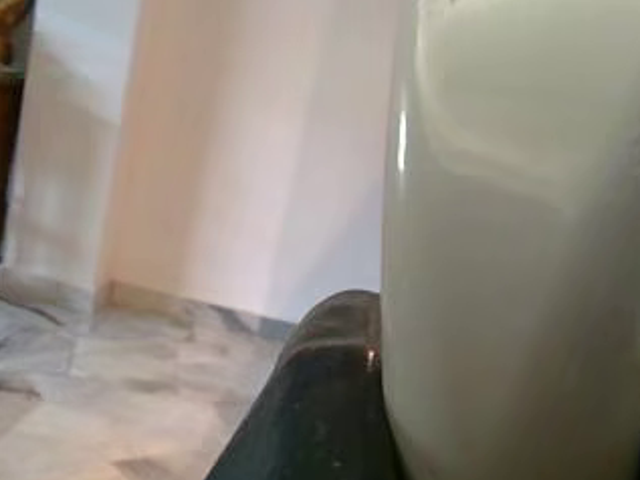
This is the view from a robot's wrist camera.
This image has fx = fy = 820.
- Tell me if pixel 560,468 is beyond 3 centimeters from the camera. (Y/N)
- Y
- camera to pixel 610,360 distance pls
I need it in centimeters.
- 5.7 centimeters
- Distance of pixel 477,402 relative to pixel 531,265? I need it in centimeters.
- 1.1 centimeters
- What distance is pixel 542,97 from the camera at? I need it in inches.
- 2.4 inches
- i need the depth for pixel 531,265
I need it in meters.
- 0.056 meters
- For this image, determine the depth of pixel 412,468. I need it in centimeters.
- 6.2 centimeters
